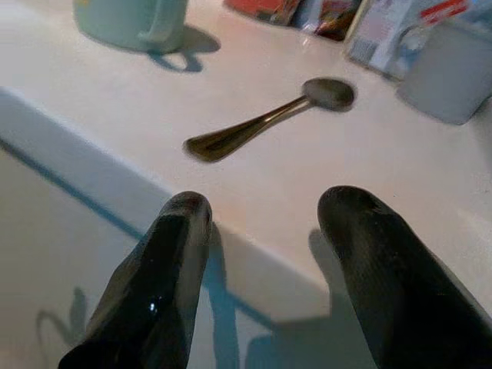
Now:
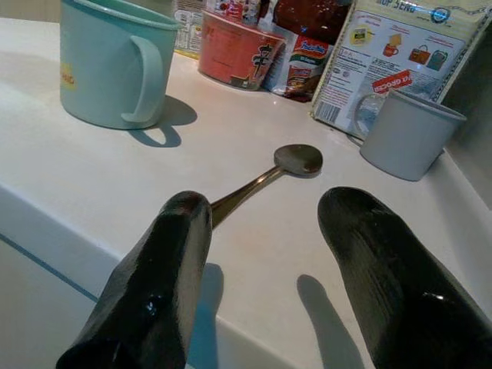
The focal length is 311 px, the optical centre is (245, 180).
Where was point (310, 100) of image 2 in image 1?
[344, 37]
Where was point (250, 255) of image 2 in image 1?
[272, 179]
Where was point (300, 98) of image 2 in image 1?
[333, 35]
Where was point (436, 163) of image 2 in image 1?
[484, 105]
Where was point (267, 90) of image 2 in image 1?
[297, 26]
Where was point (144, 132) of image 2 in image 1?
[164, 57]
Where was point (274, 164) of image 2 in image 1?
[301, 94]
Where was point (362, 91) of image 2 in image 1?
[406, 22]
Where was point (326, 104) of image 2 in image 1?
[363, 39]
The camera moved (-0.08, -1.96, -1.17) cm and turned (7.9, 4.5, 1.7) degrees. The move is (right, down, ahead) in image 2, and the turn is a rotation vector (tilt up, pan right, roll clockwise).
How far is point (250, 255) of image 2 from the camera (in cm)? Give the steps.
Same point in image 1: (272, 179)
Lens distortion: small
Corrected for the turn = (272, 179) rotated by (-7.9, -4.5, -1.7) degrees = (248, 222)
Parallax in y = 222 - 255 = -33 px
Pixels from centre = 222 - 180 = 42 px
Depth = (focal length * move down - pixels from centre * move ahead) / parallax = (311 * (-1.96) - 42 * (-1.17)) / (-33) = (-609.56 - (-49.14)) / (-33) = -560.42 / (-33) = 17.0 cm
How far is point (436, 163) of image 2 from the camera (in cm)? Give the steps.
Same point in image 1: (484, 105)
Lens distortion: small
Corrected for the turn = (484, 105) rotated by (-7.9, -4.5, -1.7) degrees = (441, 146)
Parallax in y = 146 - 163 = -17 px
Pixels from centre = 146 - 180 = -34 px
Depth = (focal length * move down - pixels from centre * move ahead) / parallax = (311 * (-1.96) - (-34) * (-1.17)) / (-17) = (-609.56 - 39.78) / (-17) = -649.34 / (-17) = 38.2 cm
